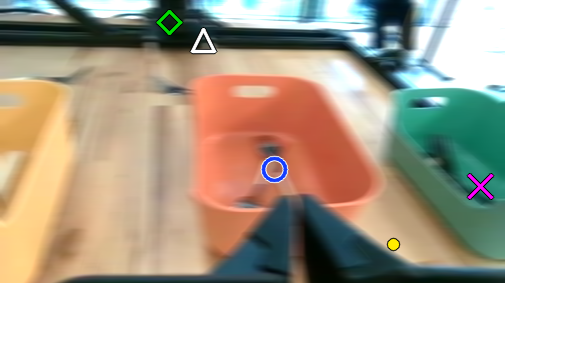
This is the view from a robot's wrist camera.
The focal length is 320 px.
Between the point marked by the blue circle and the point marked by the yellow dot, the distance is 0.142 meters.
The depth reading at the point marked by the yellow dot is 0.288 meters.
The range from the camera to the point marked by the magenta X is 0.360 meters.
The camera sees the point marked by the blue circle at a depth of 0.352 meters.
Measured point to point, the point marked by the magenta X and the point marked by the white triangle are 0.515 meters apart.
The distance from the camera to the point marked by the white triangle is 0.625 meters.
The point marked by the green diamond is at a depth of 0.607 meters.
